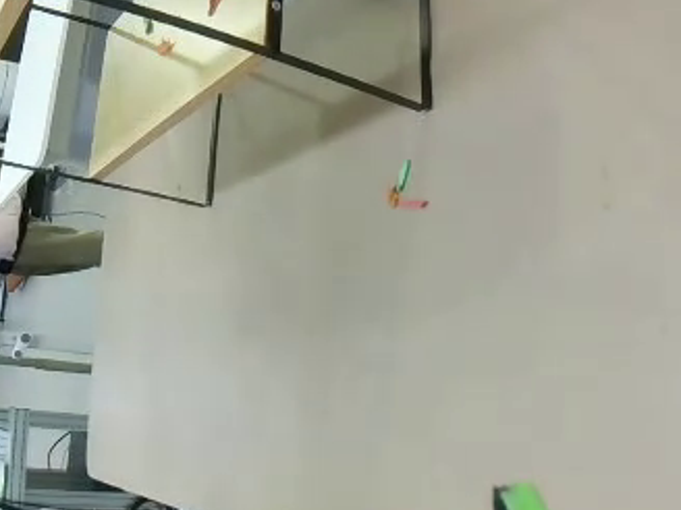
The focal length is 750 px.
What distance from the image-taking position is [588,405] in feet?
1.466

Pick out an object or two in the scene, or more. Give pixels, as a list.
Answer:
- shelf (206, 9)

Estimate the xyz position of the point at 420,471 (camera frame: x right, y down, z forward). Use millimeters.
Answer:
(63, 166, 557)

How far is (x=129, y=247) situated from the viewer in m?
1.140

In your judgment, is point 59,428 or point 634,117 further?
point 59,428

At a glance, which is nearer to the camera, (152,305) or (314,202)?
(314,202)

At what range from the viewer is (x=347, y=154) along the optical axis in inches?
27.68

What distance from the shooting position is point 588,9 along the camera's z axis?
49.0 centimetres

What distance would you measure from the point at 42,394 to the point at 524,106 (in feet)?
10.546

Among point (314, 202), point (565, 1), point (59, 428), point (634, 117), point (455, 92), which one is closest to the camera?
point (634, 117)

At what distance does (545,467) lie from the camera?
46.4 centimetres

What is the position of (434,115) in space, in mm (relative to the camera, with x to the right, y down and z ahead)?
(79, -116, 610)

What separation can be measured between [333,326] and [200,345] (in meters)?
0.273

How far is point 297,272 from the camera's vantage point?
741 millimetres

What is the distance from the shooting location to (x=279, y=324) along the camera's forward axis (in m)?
0.755

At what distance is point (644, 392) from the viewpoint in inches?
16.36

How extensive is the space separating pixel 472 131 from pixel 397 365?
0.196 metres

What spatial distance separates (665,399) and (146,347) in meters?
0.783
